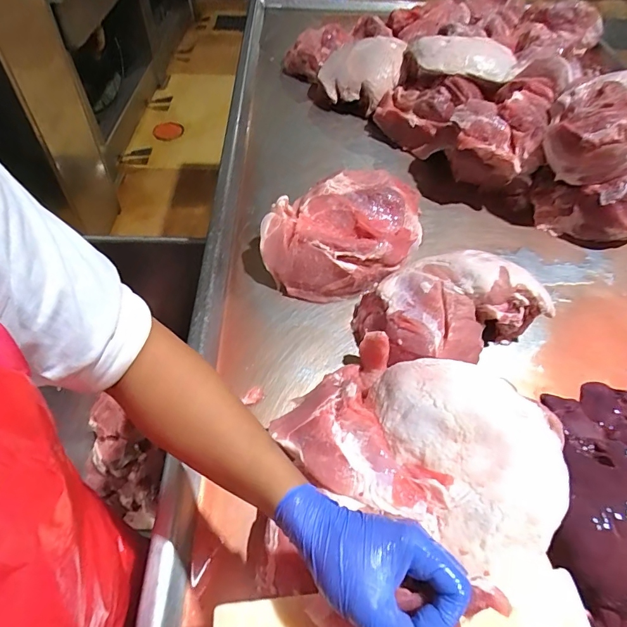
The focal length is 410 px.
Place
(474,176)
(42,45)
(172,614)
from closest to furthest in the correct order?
(172,614), (474,176), (42,45)

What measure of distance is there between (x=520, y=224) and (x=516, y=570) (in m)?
0.626

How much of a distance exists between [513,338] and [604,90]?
456mm

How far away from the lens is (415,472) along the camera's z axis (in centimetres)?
44.9

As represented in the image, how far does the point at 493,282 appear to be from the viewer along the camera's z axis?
0.558 metres

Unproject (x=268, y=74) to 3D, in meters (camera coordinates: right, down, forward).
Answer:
(-0.125, -0.669, 1.138)

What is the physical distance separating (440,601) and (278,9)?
5.377ft

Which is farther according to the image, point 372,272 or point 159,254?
point 159,254

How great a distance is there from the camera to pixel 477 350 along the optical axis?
1.892ft

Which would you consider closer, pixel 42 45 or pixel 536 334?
pixel 536 334

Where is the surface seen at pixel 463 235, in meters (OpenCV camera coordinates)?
(0.284, -0.147, 0.769)

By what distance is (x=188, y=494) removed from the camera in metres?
0.492

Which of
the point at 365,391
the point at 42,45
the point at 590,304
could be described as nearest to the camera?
the point at 365,391

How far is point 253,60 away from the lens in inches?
43.34

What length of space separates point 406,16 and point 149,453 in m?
1.320

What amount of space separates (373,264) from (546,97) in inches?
17.43

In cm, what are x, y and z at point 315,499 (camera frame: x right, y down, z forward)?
(0.2, 14.5, 31.7)

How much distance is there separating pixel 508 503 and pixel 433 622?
0.189 metres

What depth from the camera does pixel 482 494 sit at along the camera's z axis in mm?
425

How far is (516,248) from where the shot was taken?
75.0cm

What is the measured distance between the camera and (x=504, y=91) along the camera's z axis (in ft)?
2.549

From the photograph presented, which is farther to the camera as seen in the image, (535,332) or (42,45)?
(42,45)

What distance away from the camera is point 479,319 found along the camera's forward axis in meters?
0.598
